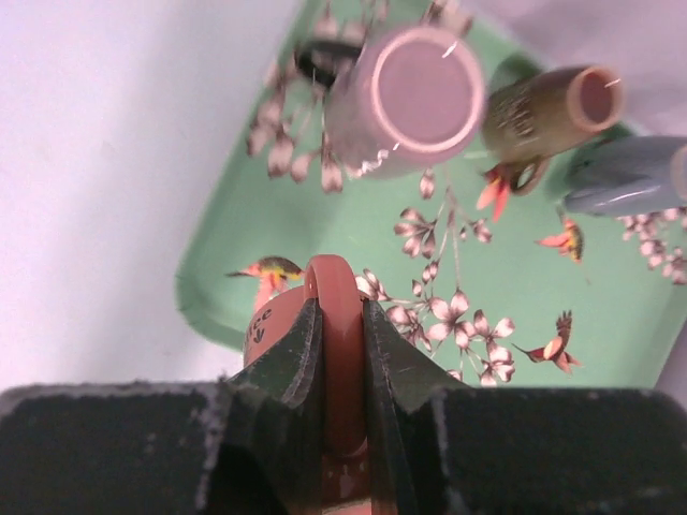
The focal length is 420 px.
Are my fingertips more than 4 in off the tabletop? yes
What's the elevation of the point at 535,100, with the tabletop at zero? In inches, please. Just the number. 2
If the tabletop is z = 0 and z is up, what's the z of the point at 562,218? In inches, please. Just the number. 0
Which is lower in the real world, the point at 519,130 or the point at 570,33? point at 570,33
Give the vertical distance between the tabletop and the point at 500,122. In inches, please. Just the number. 1
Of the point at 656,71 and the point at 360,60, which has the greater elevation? point at 360,60
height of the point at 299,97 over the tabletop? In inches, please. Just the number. 0
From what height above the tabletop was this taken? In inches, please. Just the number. 13
